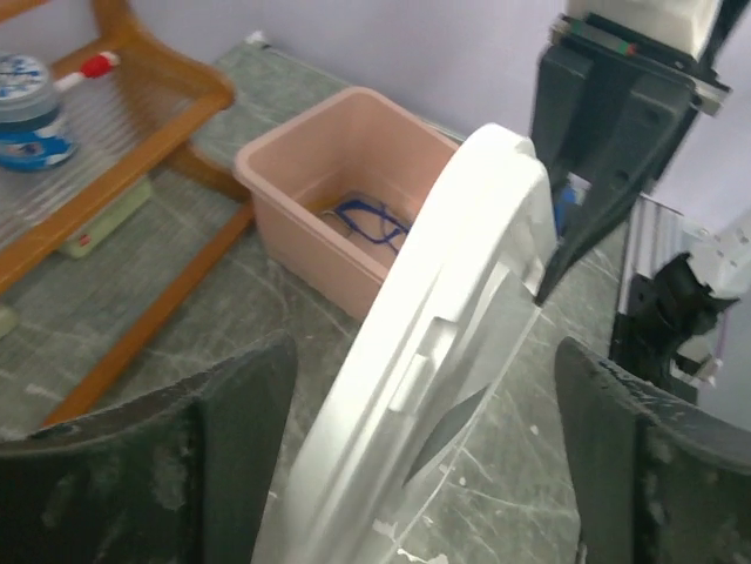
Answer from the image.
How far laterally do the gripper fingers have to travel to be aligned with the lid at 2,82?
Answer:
0.323 m to the left
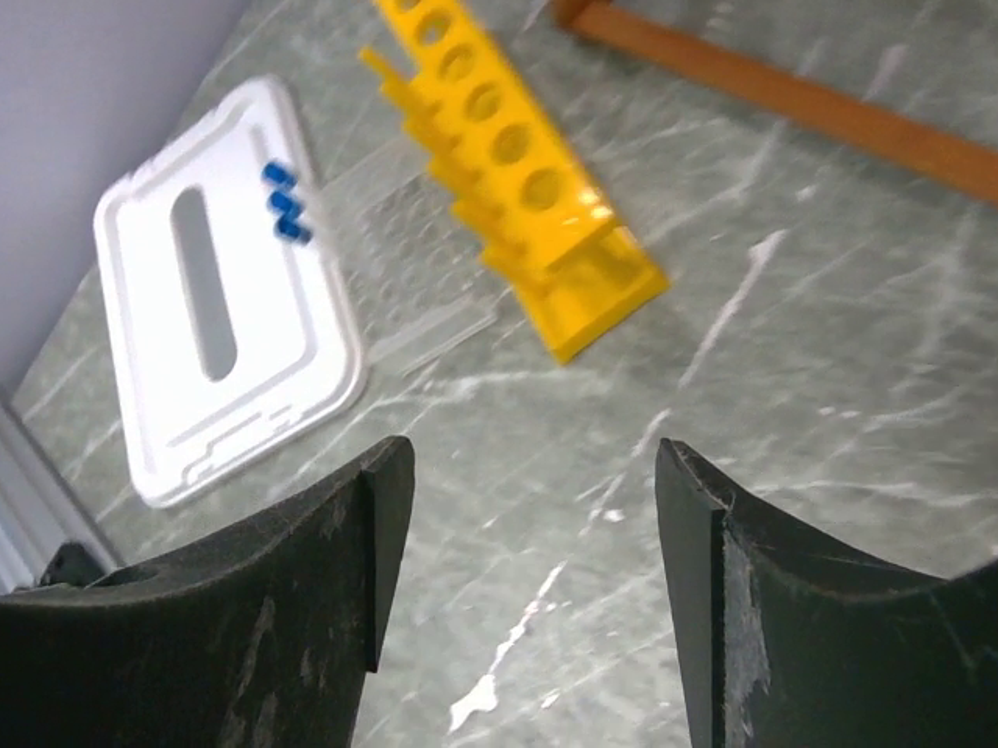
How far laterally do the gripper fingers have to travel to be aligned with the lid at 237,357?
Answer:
0.222 m to the left
